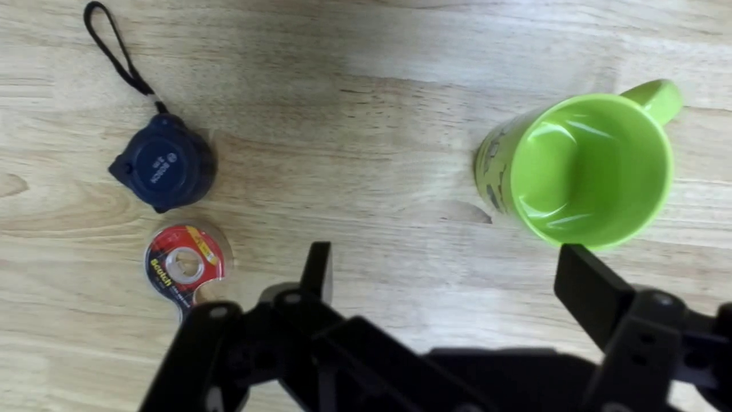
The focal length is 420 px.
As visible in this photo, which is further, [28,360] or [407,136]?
[28,360]

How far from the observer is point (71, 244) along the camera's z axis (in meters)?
0.345

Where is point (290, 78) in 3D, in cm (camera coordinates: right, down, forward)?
(-5.9, -9.8, 32.0)

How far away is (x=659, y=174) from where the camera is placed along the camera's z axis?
207 mm

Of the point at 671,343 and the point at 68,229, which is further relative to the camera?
the point at 68,229

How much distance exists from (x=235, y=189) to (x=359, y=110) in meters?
0.117

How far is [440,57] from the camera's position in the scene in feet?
1.026

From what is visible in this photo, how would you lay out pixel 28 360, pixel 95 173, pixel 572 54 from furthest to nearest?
1. pixel 28 360
2. pixel 95 173
3. pixel 572 54

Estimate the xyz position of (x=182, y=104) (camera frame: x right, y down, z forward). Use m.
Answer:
(-0.144, -0.080, 0.326)

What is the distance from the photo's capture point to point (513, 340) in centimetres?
34.0

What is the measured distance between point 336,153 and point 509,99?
0.136 meters

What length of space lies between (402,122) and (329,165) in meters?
0.066

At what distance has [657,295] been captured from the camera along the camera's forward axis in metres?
0.116

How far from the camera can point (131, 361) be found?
1.173 feet

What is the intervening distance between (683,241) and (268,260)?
1.062ft

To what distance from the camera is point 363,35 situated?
0.313m

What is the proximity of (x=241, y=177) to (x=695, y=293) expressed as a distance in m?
0.367

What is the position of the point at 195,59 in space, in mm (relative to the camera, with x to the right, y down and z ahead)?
(-132, -113, 321)

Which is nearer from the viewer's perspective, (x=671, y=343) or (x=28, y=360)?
(x=671, y=343)

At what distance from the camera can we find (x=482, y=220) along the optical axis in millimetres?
328

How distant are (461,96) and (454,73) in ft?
0.057

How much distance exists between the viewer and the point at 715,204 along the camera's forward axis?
318 mm

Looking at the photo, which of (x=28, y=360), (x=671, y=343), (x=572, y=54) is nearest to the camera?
(x=671, y=343)
